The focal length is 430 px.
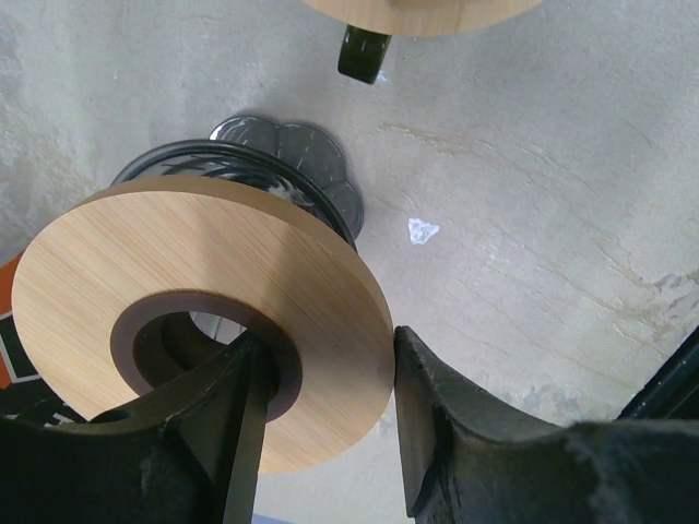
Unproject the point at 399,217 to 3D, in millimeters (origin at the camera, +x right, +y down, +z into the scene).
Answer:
(25, -27, 238)

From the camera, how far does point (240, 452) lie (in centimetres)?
10.0

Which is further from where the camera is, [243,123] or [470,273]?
[470,273]

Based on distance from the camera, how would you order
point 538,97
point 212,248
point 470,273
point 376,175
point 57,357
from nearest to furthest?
point 212,248, point 57,357, point 538,97, point 376,175, point 470,273

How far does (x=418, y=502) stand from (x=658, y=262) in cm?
21.9

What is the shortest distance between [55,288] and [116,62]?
145mm

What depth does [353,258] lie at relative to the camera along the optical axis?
0.119 meters

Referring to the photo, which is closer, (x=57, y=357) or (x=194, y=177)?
(x=194, y=177)

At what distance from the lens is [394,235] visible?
244mm

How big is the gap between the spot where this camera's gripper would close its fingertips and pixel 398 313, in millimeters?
129

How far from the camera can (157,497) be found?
5.9cm

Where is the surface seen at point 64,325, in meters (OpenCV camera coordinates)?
(-0.089, 0.018, 0.128)

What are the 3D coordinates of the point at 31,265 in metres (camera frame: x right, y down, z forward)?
(-0.090, 0.000, 0.117)

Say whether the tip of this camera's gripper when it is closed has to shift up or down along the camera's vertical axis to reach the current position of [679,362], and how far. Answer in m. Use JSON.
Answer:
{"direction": "down", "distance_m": 0.037}

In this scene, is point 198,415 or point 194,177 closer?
point 198,415

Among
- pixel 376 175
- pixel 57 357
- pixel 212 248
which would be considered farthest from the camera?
pixel 376 175

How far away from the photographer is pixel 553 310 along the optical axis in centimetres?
25.9

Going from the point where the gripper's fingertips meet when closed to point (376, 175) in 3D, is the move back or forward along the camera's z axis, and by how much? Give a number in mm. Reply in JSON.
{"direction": "forward", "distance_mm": 79}

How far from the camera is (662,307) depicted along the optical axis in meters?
0.250

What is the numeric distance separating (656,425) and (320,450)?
140mm

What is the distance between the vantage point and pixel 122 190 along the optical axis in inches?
4.21

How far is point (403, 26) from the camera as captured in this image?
0.107 meters

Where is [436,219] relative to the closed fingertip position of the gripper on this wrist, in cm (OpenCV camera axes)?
(5.3, -5.0, 8.8)

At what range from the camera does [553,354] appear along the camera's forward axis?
276mm

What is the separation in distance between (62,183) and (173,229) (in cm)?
19.4

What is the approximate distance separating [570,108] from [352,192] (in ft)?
0.374

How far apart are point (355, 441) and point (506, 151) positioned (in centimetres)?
15.6
